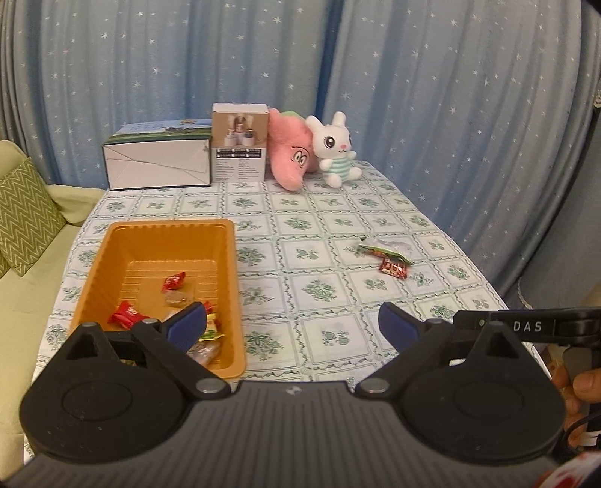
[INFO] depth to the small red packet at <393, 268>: 19 inches.
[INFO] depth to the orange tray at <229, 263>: 15 inches.
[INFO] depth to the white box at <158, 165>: 23 inches.
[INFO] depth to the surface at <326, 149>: 26 inches.
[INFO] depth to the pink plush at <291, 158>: 27 inches.
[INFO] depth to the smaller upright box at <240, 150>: 25 inches.
